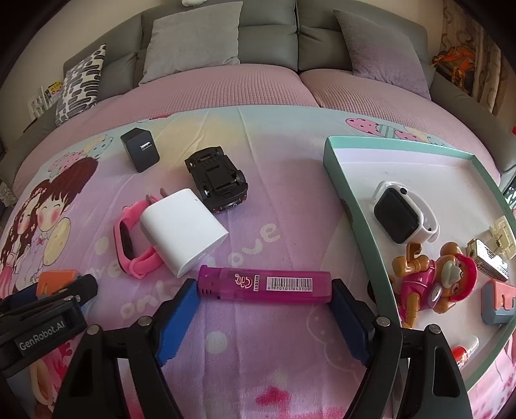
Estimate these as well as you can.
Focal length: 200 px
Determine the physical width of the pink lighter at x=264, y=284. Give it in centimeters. 1.9 centimeters
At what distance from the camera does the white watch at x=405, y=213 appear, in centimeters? 11.0 centimeters
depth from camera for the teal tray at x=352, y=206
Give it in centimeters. 12.7 centimeters
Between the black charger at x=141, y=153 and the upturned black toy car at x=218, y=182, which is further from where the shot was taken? the black charger
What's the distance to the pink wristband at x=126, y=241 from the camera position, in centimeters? 12.8 centimeters
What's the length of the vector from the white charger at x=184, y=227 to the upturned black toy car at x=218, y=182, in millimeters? 45 millimeters
